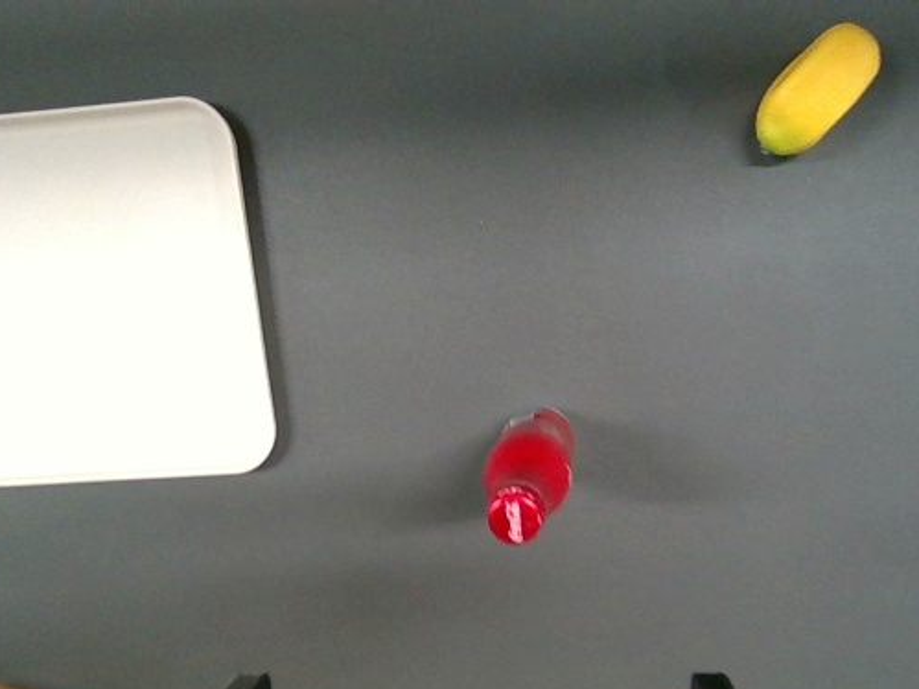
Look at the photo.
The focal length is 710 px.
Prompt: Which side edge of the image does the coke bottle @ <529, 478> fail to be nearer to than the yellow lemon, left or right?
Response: right

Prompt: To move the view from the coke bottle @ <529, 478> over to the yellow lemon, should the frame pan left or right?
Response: right

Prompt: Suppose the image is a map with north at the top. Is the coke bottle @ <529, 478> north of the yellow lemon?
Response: no

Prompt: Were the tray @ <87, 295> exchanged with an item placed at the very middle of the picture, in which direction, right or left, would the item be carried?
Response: left

